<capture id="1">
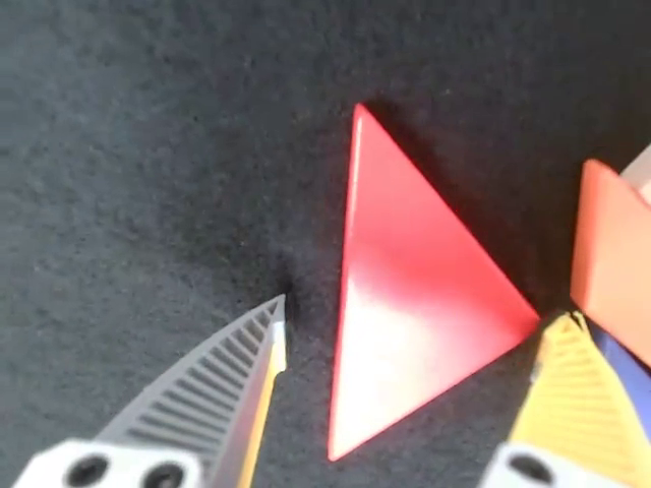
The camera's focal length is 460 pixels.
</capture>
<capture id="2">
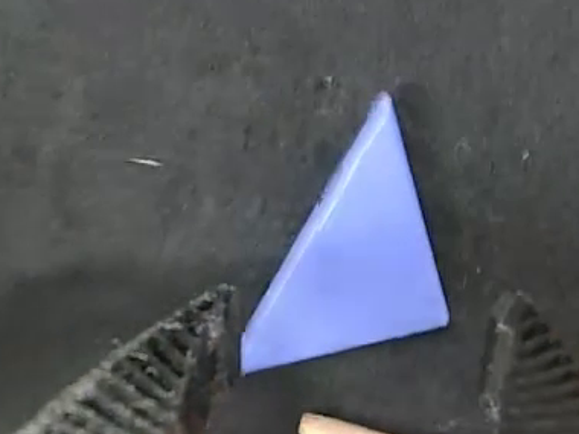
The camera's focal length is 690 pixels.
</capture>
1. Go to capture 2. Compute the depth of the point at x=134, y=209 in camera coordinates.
0.154 metres
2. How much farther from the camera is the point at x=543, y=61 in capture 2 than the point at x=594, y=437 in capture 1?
0.056 metres
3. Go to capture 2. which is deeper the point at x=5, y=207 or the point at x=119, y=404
the point at x=5, y=207
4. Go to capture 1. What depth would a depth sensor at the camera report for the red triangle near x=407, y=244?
0.105 metres
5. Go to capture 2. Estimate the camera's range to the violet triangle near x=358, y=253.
0.148 metres
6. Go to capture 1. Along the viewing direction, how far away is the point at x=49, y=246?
0.106 metres
